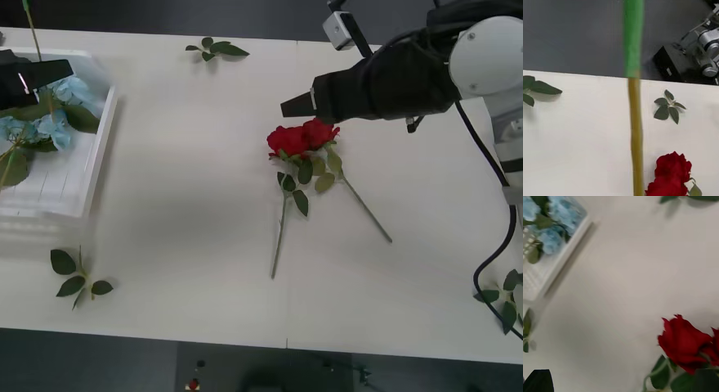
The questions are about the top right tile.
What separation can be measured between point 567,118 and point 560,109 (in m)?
0.024

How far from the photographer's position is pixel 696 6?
5.242 m

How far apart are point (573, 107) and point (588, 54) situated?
1665 millimetres

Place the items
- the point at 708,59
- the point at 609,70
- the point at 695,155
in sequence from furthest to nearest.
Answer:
the point at 708,59 → the point at 609,70 → the point at 695,155

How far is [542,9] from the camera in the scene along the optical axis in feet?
7.206

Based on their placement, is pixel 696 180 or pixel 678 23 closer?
pixel 696 180

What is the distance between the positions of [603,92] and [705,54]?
193.0 cm

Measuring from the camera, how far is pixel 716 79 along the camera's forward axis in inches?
111.93

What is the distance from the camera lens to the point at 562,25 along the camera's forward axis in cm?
221.1

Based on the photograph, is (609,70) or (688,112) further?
(609,70)

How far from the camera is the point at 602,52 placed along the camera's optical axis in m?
2.299

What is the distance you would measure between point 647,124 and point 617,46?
76.70 inches

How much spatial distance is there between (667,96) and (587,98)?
0.303m

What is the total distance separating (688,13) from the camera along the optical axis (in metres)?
4.618

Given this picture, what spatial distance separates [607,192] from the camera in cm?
46.3

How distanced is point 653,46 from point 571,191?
2.662m

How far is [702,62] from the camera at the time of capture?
2482mm

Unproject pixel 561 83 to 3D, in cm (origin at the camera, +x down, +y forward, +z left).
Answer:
(-3.1, 57.2, 12.8)

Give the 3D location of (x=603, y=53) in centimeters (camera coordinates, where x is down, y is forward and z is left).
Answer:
(-38.6, 229.9, 15.3)

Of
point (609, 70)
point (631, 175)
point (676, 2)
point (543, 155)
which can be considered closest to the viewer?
point (543, 155)

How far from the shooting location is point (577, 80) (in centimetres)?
60.7

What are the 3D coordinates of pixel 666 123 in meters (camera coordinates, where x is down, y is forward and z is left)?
(0.071, 0.709, -0.126)

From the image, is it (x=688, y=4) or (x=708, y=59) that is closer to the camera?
(x=708, y=59)
